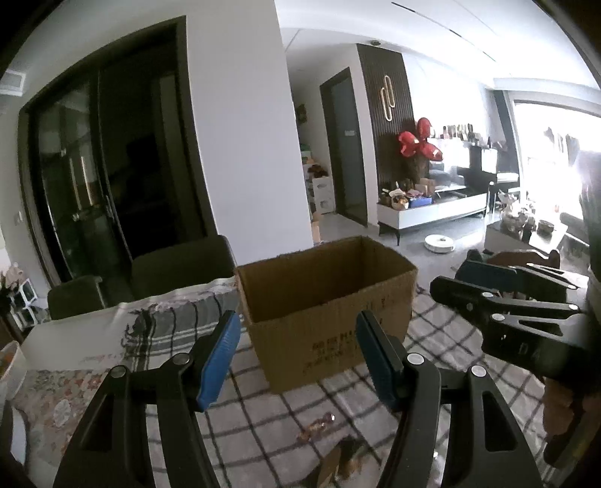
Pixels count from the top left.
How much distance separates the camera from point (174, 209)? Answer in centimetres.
136.1 centimetres
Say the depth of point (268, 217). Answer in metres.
1.400 metres
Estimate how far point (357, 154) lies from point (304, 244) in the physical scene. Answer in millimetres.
1819 millimetres
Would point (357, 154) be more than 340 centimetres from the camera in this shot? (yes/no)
No
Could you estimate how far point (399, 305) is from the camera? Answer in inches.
11.3 inches
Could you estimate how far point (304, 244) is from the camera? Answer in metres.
1.553 metres
